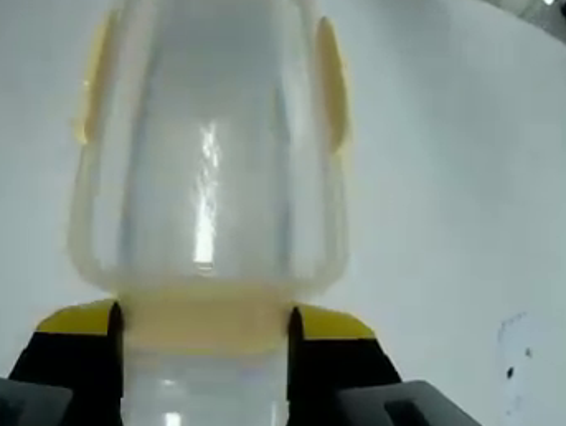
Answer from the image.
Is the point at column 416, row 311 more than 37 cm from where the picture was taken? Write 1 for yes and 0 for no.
0
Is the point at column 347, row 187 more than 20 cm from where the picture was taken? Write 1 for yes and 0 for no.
1
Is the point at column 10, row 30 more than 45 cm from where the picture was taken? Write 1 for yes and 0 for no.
0
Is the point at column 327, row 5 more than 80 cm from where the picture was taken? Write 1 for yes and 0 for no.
0
